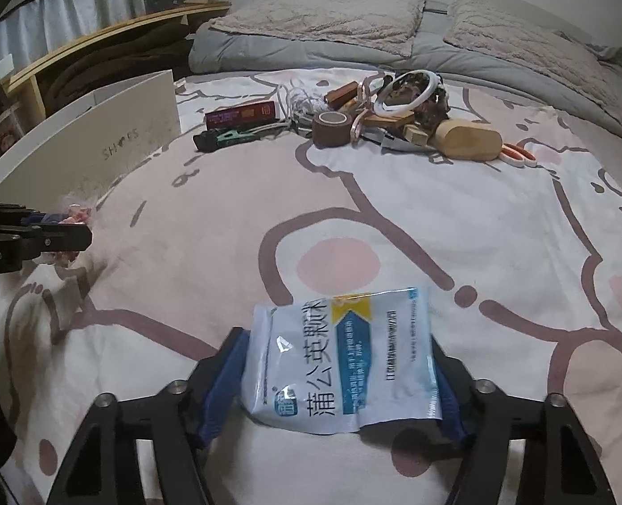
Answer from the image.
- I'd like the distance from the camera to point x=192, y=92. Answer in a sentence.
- The depth of point x=192, y=92 is 0.547m.
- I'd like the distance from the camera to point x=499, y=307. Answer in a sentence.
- The depth of point x=499, y=307 is 0.124m.
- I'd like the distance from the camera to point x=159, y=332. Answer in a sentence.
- The depth of point x=159, y=332 is 0.131m.
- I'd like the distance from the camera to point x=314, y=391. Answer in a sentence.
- The depth of point x=314, y=391 is 0.099m.
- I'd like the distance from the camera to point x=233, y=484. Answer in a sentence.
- The depth of point x=233, y=484 is 0.077m.
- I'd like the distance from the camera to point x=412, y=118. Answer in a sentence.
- The depth of point x=412, y=118 is 0.259m.
